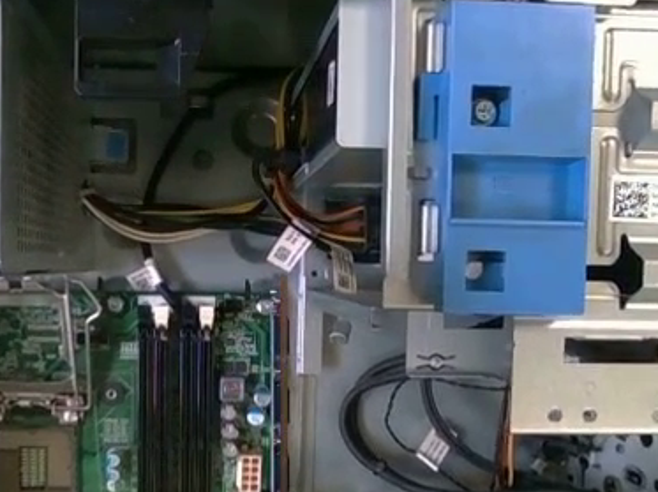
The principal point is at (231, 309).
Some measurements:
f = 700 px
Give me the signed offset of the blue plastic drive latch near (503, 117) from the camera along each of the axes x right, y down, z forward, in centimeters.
(7.2, -5.1, 18.3)

